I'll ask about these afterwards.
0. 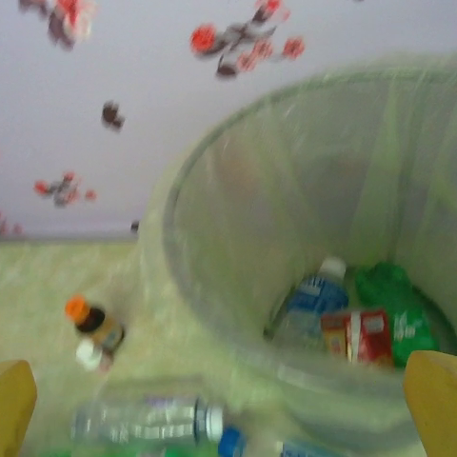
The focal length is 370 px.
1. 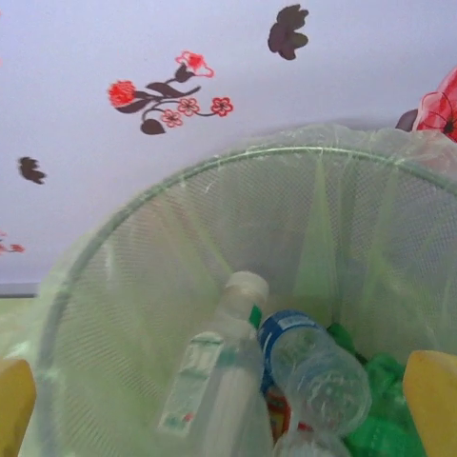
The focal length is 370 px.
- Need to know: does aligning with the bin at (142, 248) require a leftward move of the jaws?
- Yes.
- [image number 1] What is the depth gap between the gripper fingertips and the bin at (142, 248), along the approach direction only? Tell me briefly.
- About 17.6 centimeters, forward only.
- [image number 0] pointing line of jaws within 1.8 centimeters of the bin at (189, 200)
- No.
